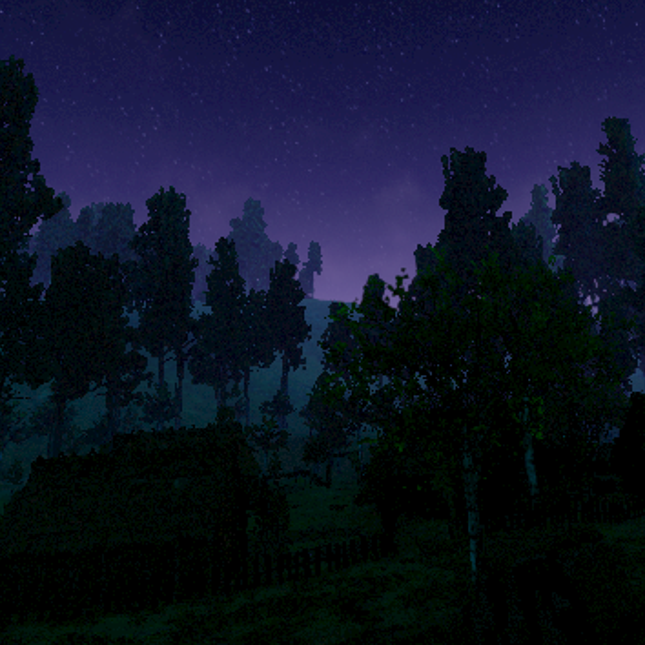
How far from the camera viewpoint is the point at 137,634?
24.8 metres

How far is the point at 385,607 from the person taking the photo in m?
22.6

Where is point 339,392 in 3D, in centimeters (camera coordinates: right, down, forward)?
(65, 174, 1614)

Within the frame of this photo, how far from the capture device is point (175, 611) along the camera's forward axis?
90.2 feet

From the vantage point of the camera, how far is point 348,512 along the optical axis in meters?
53.9

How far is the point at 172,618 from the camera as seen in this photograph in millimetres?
26418

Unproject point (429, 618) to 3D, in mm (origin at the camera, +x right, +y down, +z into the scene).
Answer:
(3771, 9496, 20398)

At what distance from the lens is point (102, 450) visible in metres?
72.0

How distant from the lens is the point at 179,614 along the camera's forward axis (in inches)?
1040

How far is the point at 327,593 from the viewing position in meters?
26.1

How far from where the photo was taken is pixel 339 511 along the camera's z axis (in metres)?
55.1

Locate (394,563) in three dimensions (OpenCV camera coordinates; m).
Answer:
(3.92, 11.48, 30.25)
